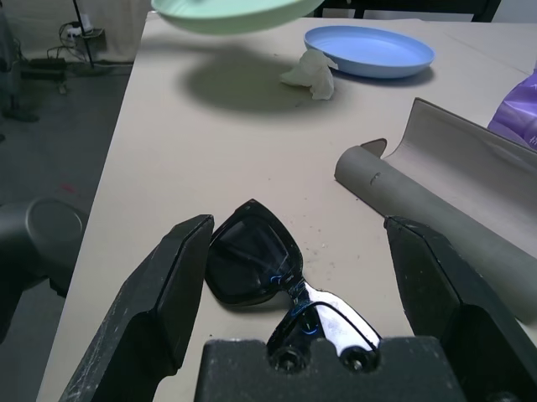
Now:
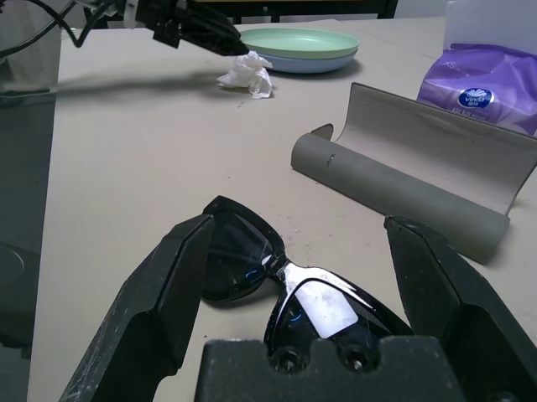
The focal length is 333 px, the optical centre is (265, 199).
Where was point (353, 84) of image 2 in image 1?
[416, 99]
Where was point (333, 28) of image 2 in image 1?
[416, 30]
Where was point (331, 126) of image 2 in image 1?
[384, 141]
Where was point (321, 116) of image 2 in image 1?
[382, 128]
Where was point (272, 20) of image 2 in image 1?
[355, 15]
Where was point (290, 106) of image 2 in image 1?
[349, 112]
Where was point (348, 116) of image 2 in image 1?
[406, 133]
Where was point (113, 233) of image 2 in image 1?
[151, 218]
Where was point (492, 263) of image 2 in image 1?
[536, 323]
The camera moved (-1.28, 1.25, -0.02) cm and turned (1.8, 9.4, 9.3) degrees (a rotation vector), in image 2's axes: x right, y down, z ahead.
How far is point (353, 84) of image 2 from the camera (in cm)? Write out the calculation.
Match in image 1: (416, 99)
Lens distortion: small
Without the rotation = (416, 99) rotated by (-1.8, -9.4, -9.3) degrees = (338, 98)
Disparity in x = 338 − 353 = -15 px
Pixels from centre = 338 − 265 = 73 px
Depth = (focal length × move right − pixels from centre × move ahead) ÷ disparity = (333 × (-1.28) − 73 × (-0.02)) ÷ (-15) = (-426.24 − (-1.46)) ÷ (-15) = -424.78 ÷ (-15) = 28.3 cm
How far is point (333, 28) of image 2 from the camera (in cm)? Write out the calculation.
Match in image 1: (416, 30)
Lens distortion: small
Without the rotation = (416, 30) rotated by (-1.8, -9.4, -9.3) degrees = (327, 35)
Disparity in y = 35 − 28 = 7 px, too small to triangulate
Depth ≈ 73.0 cm
